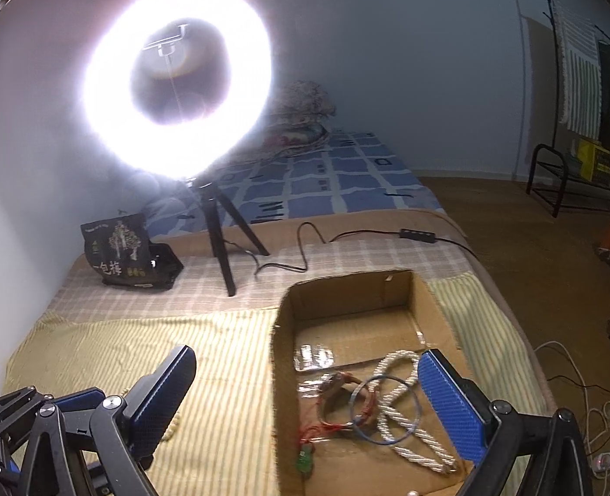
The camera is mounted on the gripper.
Question: Length of the straight line joining the tripod seen at (220, 236) and the black bag seen at (128, 253)?
Answer: 0.198 metres

Question: depth from camera for the cardboard box seen at (390, 290)
Answer: 0.327 metres

Question: How far from the camera would you say pixel (110, 260) is?
Answer: 0.441 metres

Question: Please report the distance between the lens and the tripod seen at (220, 236).
Answer: 0.408 metres

Question: How much farther off is pixel (485, 87) than pixel (477, 241)?
Answer: 0.208 metres

Question: What's the depth to the green pendant seen at (303, 460)?
Answer: 0.187 metres

